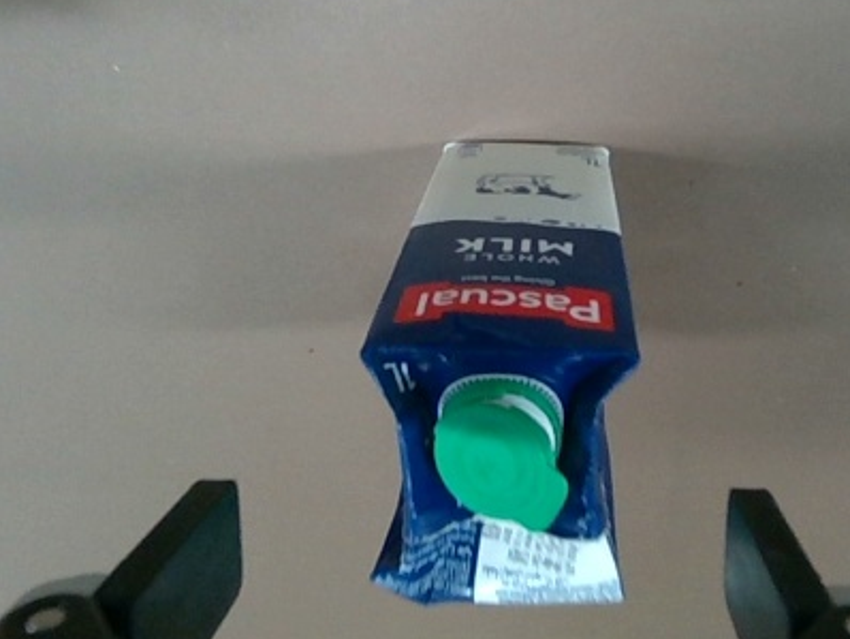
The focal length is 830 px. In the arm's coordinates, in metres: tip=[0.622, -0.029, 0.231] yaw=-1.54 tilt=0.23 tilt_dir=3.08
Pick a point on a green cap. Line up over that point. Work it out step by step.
Green cap: at (498, 430)
Spot straight below the gripper: (493, 456)
Offset right in the picture ≈ 0.002 m
Offset up in the picture ≈ 0.006 m
Picture right, in the arm's axes = (cos(yaw), sin(yaw)) = (cos(-1.54), sin(-1.54)) = (0.031, -1.000)
Picture up, in the arm's axes = (-sin(yaw), cos(yaw)) = (1.000, 0.031)
Move = offset right × picture right + offset up × picture up = 0.002 × (0.031, -1.000) + 0.006 × (1.000, 0.031) = (0.006, -0.002) m
Goal = tip + move = (0.622, -0.029) + (0.006, -0.002) = (0.628, -0.031) m
Length of the move = √(0.006² + (-0.002)²) = 0.006 m
Already lined up (within 0.02 m)? 0.006 < 0.02, so yes
